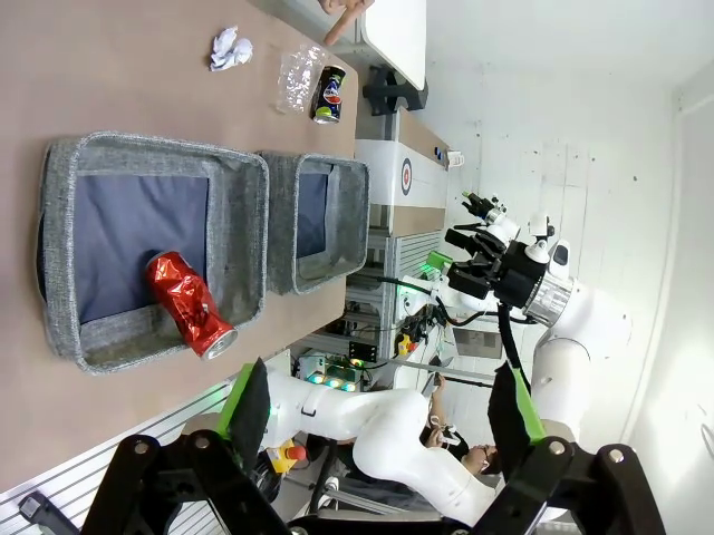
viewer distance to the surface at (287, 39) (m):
0.62
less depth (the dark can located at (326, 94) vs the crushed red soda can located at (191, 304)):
crushed red soda can
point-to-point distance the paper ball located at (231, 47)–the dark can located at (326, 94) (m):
0.27
